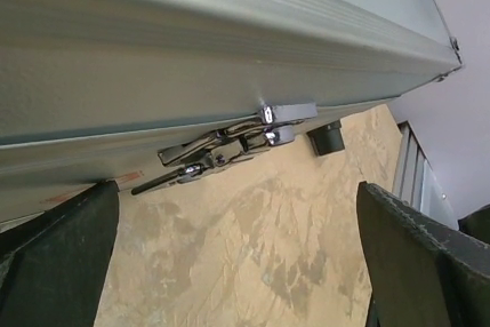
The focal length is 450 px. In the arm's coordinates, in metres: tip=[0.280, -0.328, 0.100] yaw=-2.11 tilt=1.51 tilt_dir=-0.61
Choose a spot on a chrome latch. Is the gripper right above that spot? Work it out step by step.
Chrome latch: pixel (272, 133)
Going straight down, the gripper lands at: (81, 257)
Offset right in the image ≈ -0.024 m, after correcting for the viewing angle (in raw pixels, the point is right of the landing spot)
Offset up in the image ≈ -0.003 m
Image right, in the arm's axes = (cos(yaw), sin(yaw)) = (cos(-2.11), sin(-2.11)) = (-0.513, -0.858)
Image up, in the arm's axes = (-sin(yaw), cos(yaw)) = (0.858, -0.513)
Move = offset right × image right + offset up × image up = -0.024 × (-0.513, -0.858) + (-0.003) × (0.858, -0.513) = (0.010, 0.022) m
Goal = tip + move = (0.280, -0.328) + (0.010, 0.022) = (0.290, -0.306) m
Distance to move = √(0.010² + 0.022²) = 0.024 m
Lined up (within 0.02 m)? 0.024 ≥ 0.02, so no
